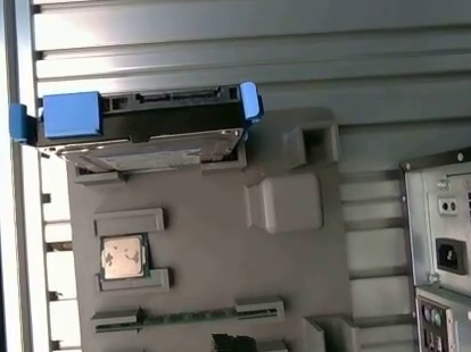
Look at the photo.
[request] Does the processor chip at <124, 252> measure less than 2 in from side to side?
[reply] Yes
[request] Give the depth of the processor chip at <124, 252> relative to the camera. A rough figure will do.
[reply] About 35 cm
